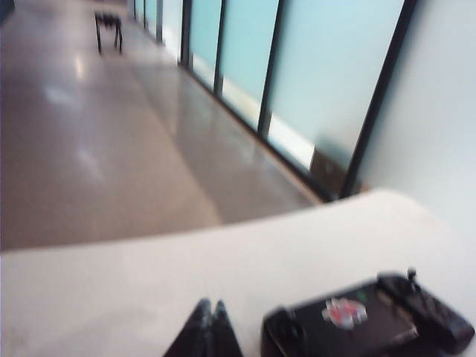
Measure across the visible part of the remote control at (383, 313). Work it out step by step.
Actual size ≈ 20.1 cm
Endpoints: (271, 313), (457, 313)
Size in the image = 457 - 271 = 186 px
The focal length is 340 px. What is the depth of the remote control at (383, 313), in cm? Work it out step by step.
Distance from the camera = focal length × actual size / size in the image = 340 × 20.1 / 186 = 36.7 cm
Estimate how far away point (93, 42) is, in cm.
436.4
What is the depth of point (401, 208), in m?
0.67
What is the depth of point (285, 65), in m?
2.30
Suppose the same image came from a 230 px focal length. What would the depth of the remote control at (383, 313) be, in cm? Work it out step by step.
Distance from the camera = focal length × actual size / size in the image = 230 × 20.1 / 186 = 24.9 cm
